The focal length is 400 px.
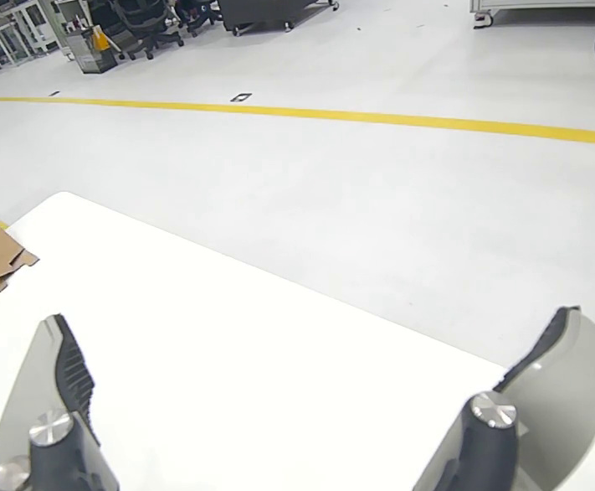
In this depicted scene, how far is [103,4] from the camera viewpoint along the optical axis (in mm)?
3588

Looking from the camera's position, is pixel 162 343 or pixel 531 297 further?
pixel 531 297

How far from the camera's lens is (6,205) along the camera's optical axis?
221.6 centimetres

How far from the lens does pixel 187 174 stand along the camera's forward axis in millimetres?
2042

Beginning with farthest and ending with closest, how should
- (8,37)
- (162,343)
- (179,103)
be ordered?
(8,37) > (179,103) > (162,343)

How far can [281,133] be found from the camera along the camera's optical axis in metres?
2.145

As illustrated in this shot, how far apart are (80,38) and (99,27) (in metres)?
0.215

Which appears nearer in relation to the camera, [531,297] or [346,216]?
[531,297]

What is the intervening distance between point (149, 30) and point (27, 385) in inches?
162.85

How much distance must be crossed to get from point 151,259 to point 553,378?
52.0cm

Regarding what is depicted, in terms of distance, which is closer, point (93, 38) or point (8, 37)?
point (93, 38)

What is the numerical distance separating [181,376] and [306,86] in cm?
242.1

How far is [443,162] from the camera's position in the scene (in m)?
1.630

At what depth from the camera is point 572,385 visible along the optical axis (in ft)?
0.258

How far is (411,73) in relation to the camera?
2.353 meters

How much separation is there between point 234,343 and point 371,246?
1.014 m

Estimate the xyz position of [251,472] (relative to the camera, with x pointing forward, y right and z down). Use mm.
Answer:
(297, -38, 178)

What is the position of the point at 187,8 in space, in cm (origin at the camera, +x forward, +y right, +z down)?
(373.1, -100.4, -215.0)

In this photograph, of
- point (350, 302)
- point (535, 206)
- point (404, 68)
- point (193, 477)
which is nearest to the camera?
point (193, 477)

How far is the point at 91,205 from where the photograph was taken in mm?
694

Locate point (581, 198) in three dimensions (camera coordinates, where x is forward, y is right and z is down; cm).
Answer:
(129.9, 92.8, -16.1)

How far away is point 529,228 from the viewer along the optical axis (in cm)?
125.1

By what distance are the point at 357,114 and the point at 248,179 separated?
2.273 feet
